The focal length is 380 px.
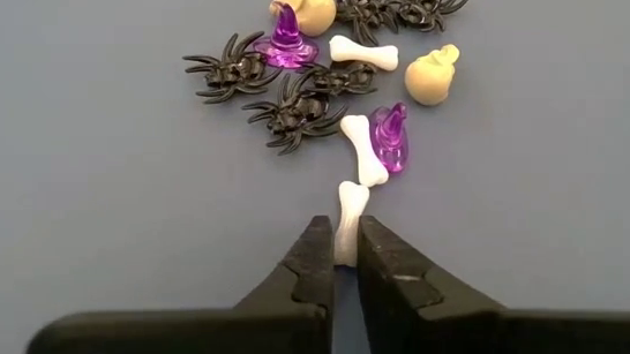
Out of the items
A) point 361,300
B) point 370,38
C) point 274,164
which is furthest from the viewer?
point 370,38

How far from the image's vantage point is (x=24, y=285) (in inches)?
3.96

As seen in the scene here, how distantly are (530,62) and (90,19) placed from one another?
16.6 centimetres

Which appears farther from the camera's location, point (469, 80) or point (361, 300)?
point (469, 80)

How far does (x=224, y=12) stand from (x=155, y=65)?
0.034 metres

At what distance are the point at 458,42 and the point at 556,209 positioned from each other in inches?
2.72

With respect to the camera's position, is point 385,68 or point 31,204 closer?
point 31,204

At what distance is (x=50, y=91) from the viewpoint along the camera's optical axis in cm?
12.6

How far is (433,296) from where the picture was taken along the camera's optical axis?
0.063 meters

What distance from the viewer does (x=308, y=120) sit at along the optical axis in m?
0.124

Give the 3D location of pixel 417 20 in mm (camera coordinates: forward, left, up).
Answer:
(144, -39, 60)

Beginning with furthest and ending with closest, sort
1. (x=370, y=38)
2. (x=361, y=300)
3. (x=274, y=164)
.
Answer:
(x=370, y=38) > (x=274, y=164) > (x=361, y=300)

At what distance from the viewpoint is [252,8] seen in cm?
14.5

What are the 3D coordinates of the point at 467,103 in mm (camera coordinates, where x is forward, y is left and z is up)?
(130, -53, 26)

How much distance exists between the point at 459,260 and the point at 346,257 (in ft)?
0.107

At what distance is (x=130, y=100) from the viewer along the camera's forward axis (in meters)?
0.126

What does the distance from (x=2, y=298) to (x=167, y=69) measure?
0.084 meters

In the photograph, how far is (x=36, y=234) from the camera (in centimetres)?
10.6

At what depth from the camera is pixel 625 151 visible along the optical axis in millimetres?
125

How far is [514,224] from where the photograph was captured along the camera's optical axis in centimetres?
11.3

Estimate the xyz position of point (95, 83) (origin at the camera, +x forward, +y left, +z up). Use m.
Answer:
(0.128, 0.076, 0.032)

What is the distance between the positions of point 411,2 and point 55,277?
152 mm

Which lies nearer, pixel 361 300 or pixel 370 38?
pixel 361 300
